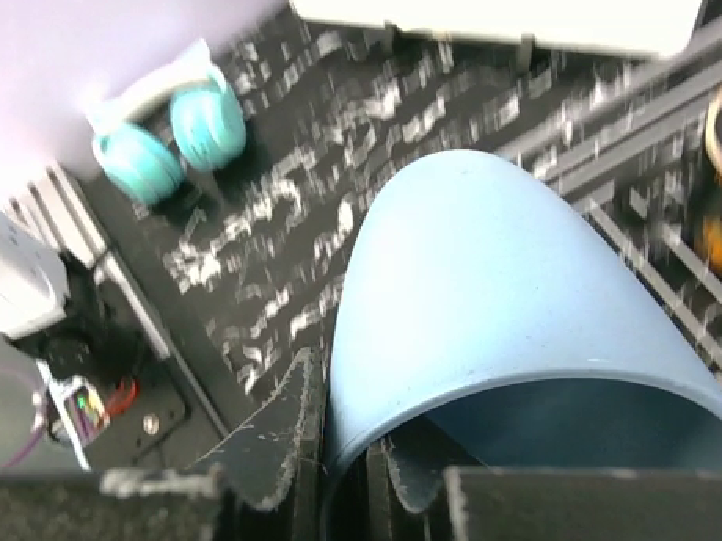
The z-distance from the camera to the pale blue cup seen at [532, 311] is 0.099 m.
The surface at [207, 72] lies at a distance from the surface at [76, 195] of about 0.218 m.
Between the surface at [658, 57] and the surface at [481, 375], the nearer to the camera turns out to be the surface at [481, 375].
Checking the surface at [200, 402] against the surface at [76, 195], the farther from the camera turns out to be the surface at [76, 195].
